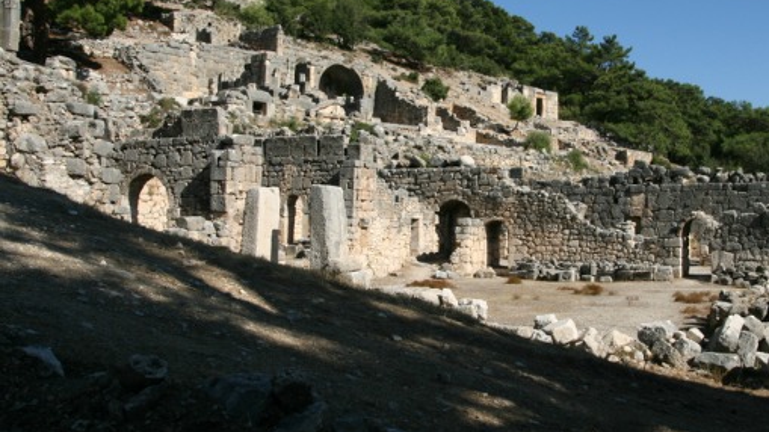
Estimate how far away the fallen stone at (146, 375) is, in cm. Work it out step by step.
Edges: (117, 373), (168, 373)
True span ≈ 27.5 cm
Span in pixels = 168 - 117 = 51 px
Focal length ≈ 790 px
Depth = focal length · true span / span in pixels = 790 · 27.5 / 51 = 426.0 cm
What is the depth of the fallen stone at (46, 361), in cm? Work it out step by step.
Edges: (23, 347), (63, 375)
True span ≈ 27.1 cm
Span in pixels = √((63 - 23)² + (375 - 347)²) = 49 px
Depth = focal length · true span / span in pixels = 790 · 27.1 / 49 = 436.9 cm
